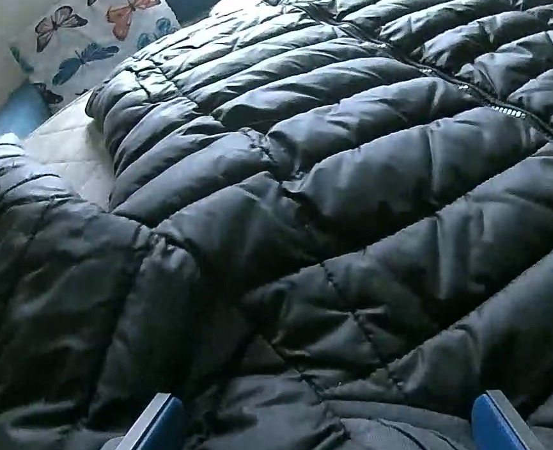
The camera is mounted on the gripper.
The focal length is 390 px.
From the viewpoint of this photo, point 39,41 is 1287 millimetres away.
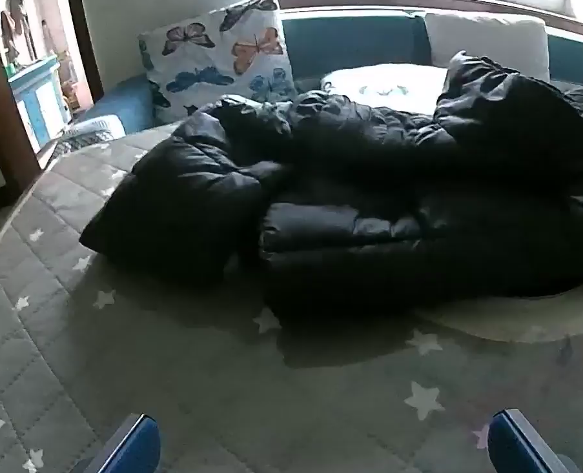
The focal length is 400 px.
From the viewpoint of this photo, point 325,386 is 238 millimetres away.
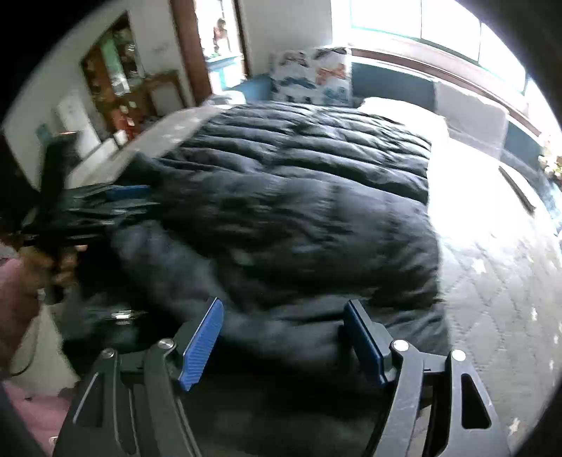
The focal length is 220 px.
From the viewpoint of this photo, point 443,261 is 180 millimetres away.
